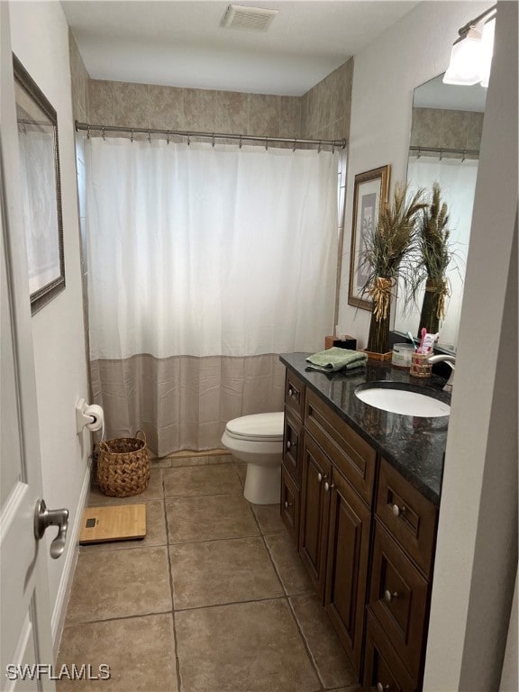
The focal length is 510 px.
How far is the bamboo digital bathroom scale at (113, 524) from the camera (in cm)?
260.2
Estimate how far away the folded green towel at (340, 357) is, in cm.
218.6
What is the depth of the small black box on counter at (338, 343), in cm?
265.4
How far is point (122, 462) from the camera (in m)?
2.88
